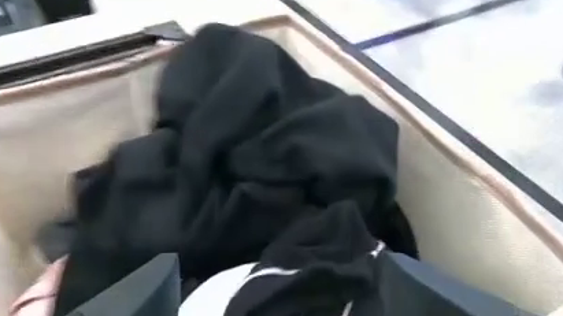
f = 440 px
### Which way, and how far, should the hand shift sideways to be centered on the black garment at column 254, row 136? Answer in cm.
0.4 centimeters left

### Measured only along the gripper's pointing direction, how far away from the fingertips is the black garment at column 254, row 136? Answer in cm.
13.0 centimeters

